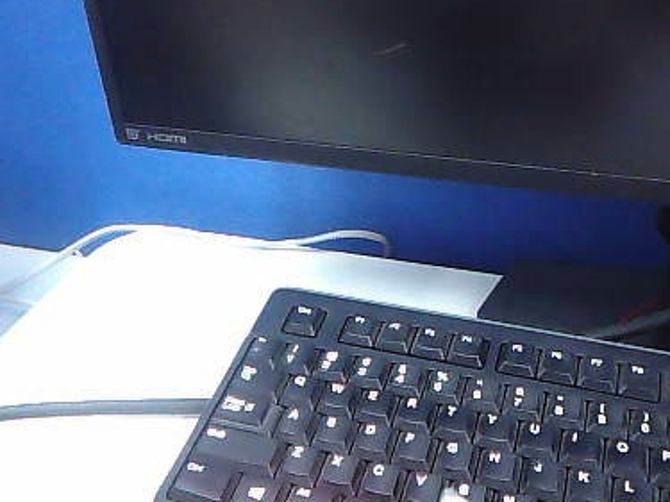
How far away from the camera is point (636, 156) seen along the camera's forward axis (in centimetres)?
32.2

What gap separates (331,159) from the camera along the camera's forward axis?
37.2 centimetres

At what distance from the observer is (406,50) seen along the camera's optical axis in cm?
32.8

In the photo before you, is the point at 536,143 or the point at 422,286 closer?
the point at 536,143

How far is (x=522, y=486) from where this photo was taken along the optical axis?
1.143 ft

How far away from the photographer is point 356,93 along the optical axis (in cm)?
34.6

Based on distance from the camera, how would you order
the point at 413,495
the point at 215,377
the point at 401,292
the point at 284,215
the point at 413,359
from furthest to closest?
the point at 284,215 → the point at 401,292 → the point at 215,377 → the point at 413,359 → the point at 413,495

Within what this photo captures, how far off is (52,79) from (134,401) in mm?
263

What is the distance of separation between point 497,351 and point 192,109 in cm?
19.0

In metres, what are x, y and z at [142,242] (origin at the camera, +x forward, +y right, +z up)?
(0.578, -0.135, 0.007)

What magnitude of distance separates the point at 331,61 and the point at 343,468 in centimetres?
17.7

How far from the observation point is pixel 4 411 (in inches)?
16.95

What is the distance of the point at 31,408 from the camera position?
43.1 centimetres

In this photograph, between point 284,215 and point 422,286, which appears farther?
point 284,215

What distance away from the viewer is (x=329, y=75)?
1.135ft

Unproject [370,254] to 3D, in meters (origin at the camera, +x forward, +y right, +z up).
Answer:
(0.563, 0.025, -0.002)

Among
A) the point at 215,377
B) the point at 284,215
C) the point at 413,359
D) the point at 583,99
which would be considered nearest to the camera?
the point at 583,99

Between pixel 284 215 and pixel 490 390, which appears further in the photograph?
pixel 284 215

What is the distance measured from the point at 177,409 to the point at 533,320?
0.202 meters

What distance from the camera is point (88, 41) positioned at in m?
0.547

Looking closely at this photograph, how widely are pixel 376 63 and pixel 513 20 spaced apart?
2.38 inches

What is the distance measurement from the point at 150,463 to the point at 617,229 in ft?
0.977

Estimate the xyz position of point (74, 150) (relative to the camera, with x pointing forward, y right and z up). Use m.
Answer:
(0.606, -0.190, 0.074)
